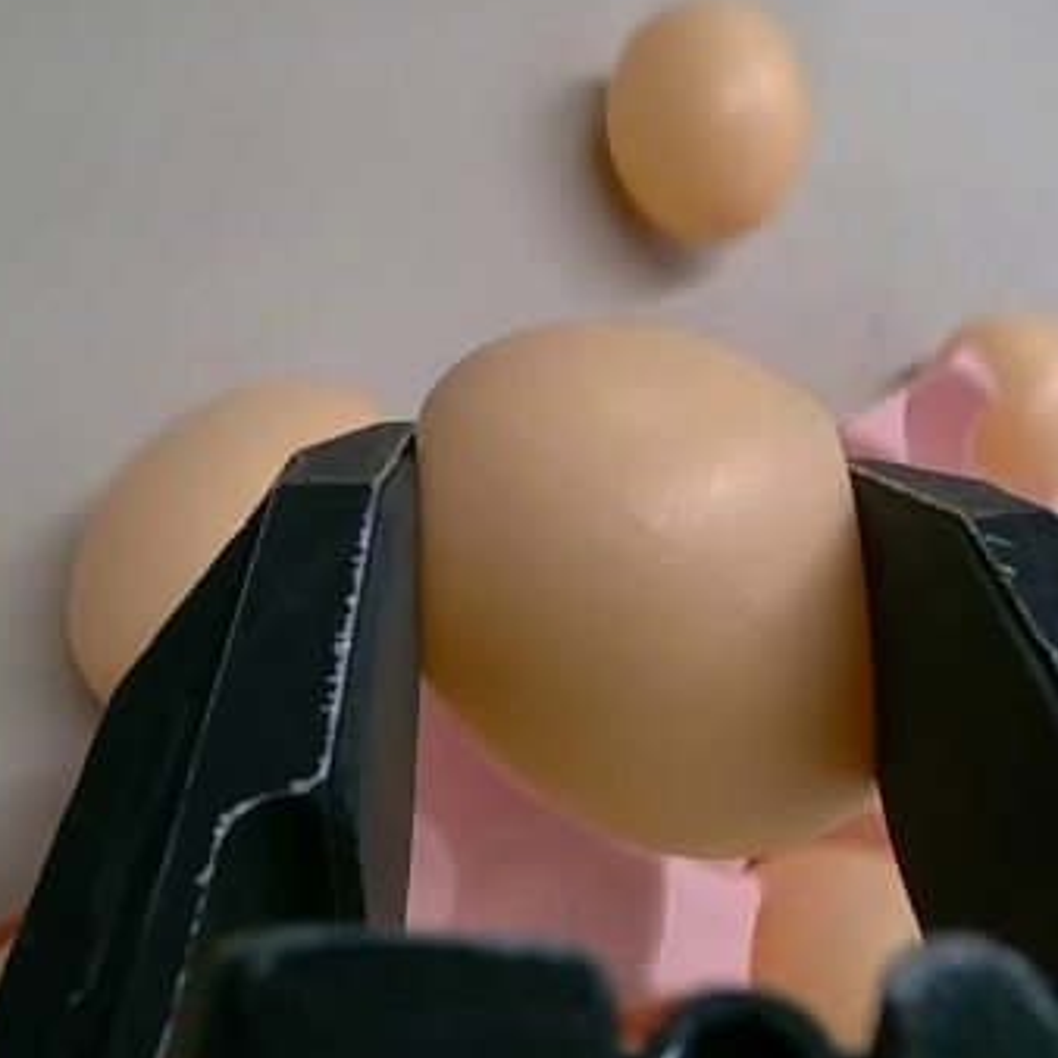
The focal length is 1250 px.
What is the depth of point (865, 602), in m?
0.091
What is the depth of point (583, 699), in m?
0.088
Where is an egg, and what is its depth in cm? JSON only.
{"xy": [640, 530], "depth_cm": 8.8}
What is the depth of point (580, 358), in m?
0.098
